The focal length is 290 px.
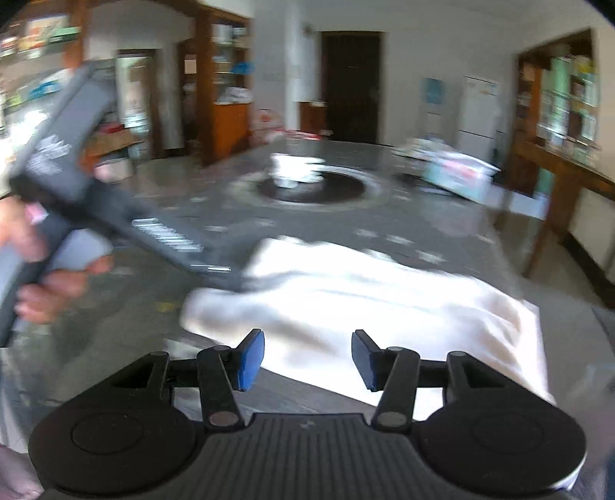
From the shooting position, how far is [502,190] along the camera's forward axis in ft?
9.618

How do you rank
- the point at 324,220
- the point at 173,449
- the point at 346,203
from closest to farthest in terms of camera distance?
1. the point at 173,449
2. the point at 324,220
3. the point at 346,203

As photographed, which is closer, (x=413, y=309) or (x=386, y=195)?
(x=413, y=309)

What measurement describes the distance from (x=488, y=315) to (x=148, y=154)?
208.22 inches

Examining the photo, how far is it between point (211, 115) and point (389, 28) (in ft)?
9.544

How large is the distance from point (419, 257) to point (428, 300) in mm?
106

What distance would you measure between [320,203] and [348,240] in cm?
14.3

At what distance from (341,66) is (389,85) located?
81.2 centimetres

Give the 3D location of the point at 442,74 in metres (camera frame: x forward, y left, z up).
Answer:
(3.100, -1.965, 2.773)

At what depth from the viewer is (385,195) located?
523 mm

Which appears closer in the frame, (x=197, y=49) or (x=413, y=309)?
(x=413, y=309)

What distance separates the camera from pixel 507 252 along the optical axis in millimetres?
1680

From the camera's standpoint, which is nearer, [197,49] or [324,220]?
[324,220]

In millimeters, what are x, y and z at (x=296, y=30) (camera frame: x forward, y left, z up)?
(2958, 149, 3248)

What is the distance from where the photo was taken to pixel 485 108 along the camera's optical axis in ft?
9.250

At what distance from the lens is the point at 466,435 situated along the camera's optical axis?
45 millimetres

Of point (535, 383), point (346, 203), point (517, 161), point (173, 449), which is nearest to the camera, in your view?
point (173, 449)

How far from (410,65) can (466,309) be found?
4.465 m

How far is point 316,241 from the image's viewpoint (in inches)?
14.27

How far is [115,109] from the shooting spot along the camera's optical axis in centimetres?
340.2

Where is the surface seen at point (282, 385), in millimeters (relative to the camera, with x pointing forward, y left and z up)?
(188, 17, -84)

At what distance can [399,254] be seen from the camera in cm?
33.8

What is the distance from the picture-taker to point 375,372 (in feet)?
0.320
